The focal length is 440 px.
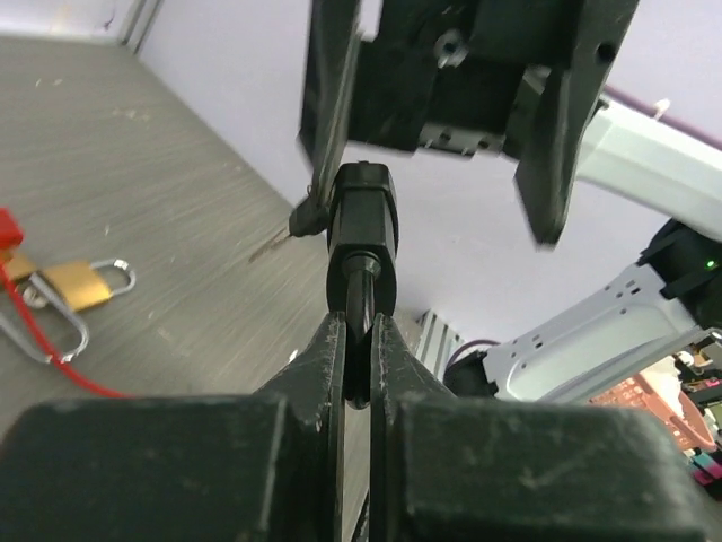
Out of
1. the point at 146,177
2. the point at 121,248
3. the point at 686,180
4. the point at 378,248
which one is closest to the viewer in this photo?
the point at 378,248

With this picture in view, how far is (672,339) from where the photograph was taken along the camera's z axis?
0.408 m

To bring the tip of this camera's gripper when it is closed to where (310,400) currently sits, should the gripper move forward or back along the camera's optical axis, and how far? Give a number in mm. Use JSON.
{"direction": "back", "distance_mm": 73}

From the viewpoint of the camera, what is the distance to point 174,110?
71.4 cm

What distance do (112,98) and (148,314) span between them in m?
0.375

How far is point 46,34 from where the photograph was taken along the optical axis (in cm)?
62.5

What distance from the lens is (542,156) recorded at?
0.573 feet

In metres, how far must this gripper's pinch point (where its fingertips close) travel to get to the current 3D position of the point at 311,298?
0.485

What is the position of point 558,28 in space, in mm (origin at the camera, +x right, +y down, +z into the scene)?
(86, -106, 190)

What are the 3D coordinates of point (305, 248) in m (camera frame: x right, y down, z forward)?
(-0.089, -0.039, 0.703)

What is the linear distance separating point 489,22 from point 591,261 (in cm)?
63.7

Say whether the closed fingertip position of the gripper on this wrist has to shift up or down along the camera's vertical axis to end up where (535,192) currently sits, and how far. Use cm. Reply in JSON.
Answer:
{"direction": "up", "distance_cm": 4.9}

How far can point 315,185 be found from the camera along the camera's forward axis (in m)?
0.158

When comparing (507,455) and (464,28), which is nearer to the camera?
(507,455)

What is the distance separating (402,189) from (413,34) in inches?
22.12

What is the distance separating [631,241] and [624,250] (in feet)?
0.057

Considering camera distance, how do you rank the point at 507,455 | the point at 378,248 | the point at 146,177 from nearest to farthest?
the point at 507,455 → the point at 378,248 → the point at 146,177

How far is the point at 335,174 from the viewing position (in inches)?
6.83

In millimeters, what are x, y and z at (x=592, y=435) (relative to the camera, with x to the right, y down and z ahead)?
(17, 12, 33)

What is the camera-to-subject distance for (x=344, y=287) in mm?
148

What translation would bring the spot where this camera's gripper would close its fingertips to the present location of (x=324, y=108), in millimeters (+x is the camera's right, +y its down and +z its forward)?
(-11, -77, 12)

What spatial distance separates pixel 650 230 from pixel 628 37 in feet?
0.936

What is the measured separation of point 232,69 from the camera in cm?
75.5

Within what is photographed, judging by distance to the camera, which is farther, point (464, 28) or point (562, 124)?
point (464, 28)

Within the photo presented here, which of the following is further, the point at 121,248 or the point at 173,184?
the point at 173,184

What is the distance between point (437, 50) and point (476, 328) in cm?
69.0

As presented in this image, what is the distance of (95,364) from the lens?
0.370m
